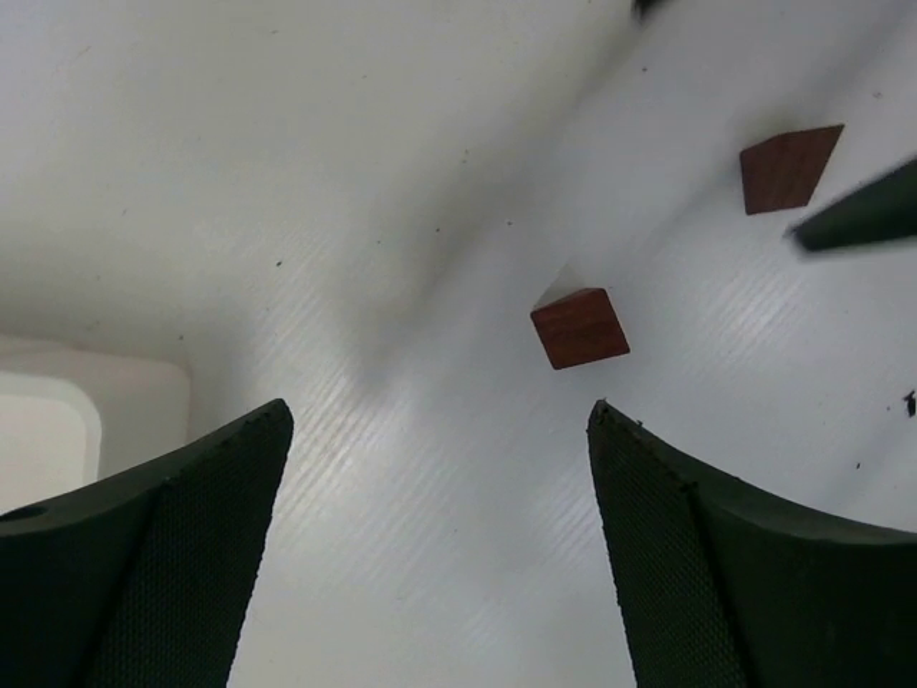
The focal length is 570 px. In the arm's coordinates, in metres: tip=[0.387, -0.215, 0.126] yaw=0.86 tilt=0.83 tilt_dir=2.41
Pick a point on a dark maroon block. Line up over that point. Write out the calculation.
Dark maroon block: at (578, 328)
Going straight down, the gripper lands at: (443, 373)
Gap right in the image ≈ 0.060 m
Gap up in the image ≈ 0.021 m
Image right, in the arm's axes = (cos(yaw), sin(yaw)) = (cos(0.86), sin(0.86)) = (0.652, 0.758)
Image up, in the arm's axes = (-sin(yaw), cos(yaw)) = (-0.758, 0.652)
Move = gap right × image right + gap up × image up = 0.060 × (0.652, 0.758) + 0.021 × (-0.758, 0.652) = (0.023, 0.059) m
Target = tip + move = (0.387, -0.215) + (0.023, 0.059) = (0.410, -0.156) m
Length of the move = √(0.023² + 0.059²) = 0.063 m
Lined up already (within 0.02 m)? 0.063 ≥ 0.02, so no
